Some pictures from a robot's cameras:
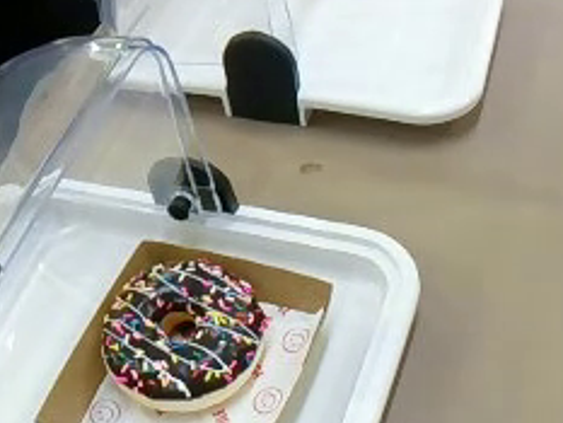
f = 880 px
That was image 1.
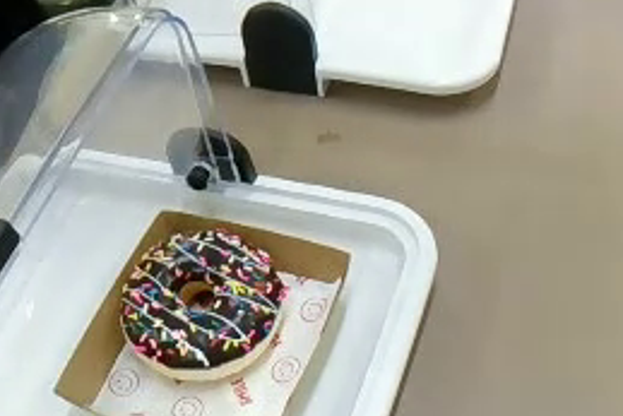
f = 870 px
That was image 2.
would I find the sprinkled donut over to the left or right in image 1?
Left

